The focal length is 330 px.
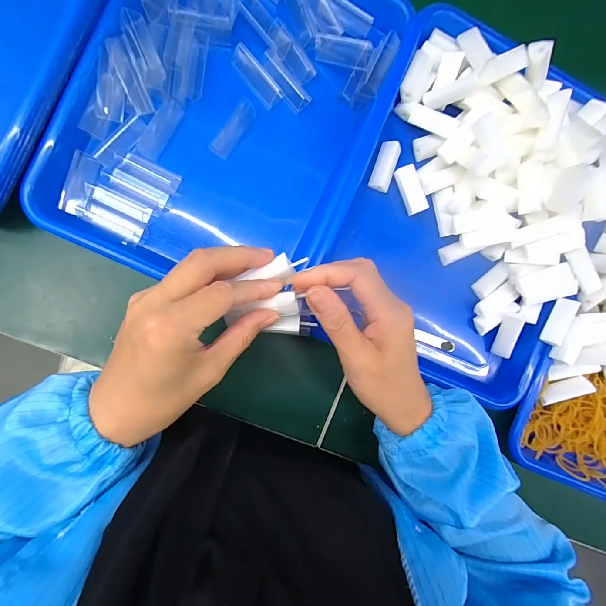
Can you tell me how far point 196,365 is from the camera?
198 millimetres

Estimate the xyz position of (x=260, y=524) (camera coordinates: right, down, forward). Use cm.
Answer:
(-2.4, 12.6, 18.5)

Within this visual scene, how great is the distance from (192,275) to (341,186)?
6.89 inches

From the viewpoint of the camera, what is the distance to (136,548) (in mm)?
147

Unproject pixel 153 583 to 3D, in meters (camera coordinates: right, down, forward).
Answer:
(-0.064, 0.120, 0.139)

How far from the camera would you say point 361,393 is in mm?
233

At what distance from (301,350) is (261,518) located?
0.532ft

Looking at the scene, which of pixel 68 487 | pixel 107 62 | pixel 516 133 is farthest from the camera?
pixel 516 133

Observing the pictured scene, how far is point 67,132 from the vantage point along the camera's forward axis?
0.277 meters

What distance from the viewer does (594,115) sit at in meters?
0.315

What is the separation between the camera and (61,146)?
27.6cm

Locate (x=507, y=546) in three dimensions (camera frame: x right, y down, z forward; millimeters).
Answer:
(157, 187, 250)

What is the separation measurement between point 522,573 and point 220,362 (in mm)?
275

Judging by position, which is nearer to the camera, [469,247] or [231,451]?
[231,451]

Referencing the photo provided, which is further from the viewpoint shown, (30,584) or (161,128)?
(161,128)

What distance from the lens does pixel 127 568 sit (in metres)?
0.139

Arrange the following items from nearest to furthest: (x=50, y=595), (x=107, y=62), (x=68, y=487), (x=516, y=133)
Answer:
(x=50, y=595) < (x=68, y=487) < (x=107, y=62) < (x=516, y=133)

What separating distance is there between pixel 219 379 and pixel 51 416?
3.92 inches

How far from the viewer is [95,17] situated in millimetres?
267

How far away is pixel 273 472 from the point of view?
224mm

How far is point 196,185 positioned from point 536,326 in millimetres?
364

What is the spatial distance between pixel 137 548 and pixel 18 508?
92 millimetres

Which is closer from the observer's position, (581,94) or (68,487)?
(68,487)
